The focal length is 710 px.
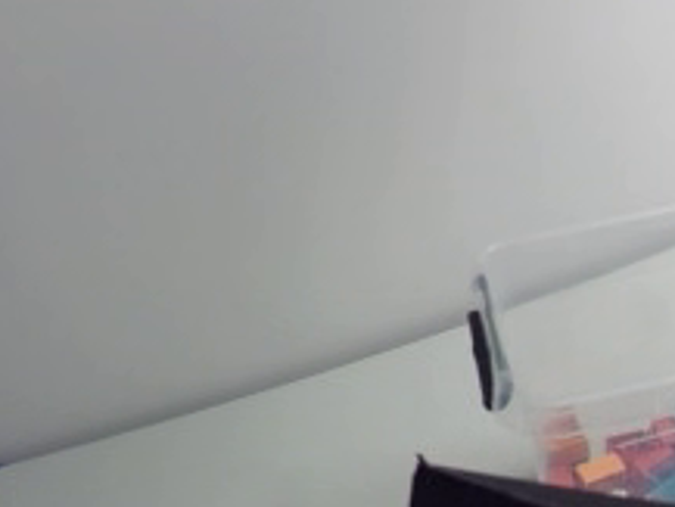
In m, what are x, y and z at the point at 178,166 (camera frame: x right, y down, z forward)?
(-0.146, -0.082, 0.641)

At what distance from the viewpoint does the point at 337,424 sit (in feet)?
2.05

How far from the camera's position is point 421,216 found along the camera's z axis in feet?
2.32

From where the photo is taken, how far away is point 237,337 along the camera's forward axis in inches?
27.70

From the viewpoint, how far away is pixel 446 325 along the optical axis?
0.75m

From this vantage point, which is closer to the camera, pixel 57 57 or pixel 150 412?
pixel 57 57

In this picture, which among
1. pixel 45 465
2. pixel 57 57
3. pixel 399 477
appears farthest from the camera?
pixel 45 465

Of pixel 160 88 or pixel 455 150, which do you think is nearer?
pixel 160 88

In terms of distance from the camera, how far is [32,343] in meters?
0.66

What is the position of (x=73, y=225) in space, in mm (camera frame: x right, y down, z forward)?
(-249, -29, 634)

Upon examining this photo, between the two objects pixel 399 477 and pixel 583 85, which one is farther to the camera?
pixel 583 85

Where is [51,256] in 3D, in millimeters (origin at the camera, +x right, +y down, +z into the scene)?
(-273, 1, 638)

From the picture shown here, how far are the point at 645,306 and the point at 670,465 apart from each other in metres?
0.14

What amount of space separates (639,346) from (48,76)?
0.53 m

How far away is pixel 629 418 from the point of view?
11.32 inches

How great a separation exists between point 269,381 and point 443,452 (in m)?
0.24

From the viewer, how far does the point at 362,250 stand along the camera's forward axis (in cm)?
70.5

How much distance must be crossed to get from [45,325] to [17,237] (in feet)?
0.31

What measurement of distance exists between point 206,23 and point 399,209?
25.8 cm

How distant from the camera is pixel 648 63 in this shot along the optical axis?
2.339 ft

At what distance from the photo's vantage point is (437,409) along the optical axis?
1.998ft

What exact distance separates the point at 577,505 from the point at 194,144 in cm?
60.0

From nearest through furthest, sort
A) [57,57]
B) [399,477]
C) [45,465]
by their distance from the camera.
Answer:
[399,477] → [57,57] → [45,465]
